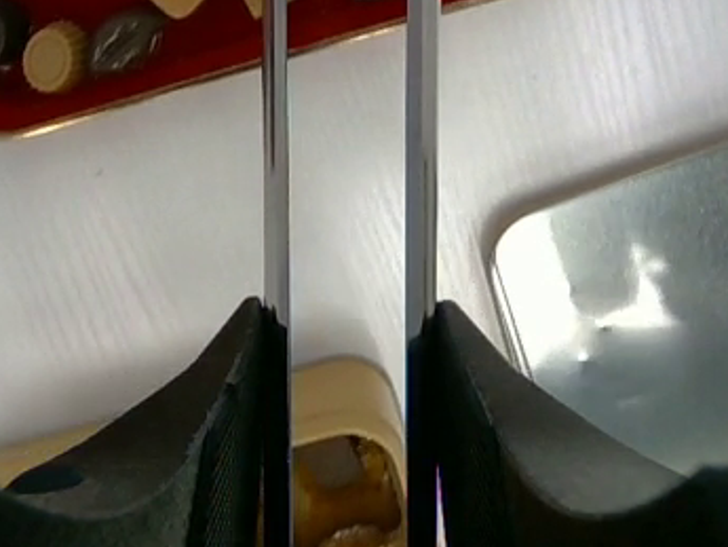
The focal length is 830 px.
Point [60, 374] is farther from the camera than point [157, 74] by 48 millimetres.
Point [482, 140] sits 308 millimetres from the camera.
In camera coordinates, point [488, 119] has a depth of 305 millimetres.
